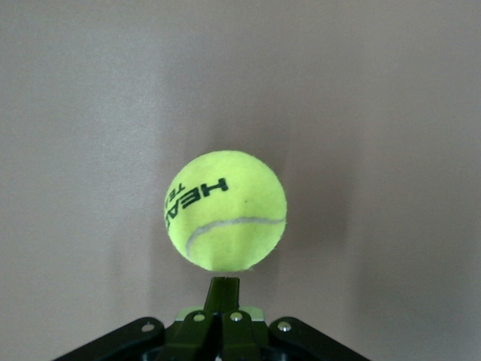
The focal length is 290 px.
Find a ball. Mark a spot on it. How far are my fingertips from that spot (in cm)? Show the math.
Where the fingertips would meet: pixel (224, 293), depth ≈ 16.4 cm
Ball: pixel (226, 206), depth ≈ 13.6 cm
Ahead = object depth - fingertip depth = 13.6 - 16.4 = -2.8 cm
Right of the fingertips ≈ 0.3 cm
Down from the fingertips ≈ -5.2 cm
Straight-line distance = √(ahead² + right² + down²) = √((-2.8)² + 0.3² + (-5.2)²) = 5.9 cm
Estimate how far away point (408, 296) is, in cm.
21.6
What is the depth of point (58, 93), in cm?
17.2
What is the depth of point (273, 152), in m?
0.192
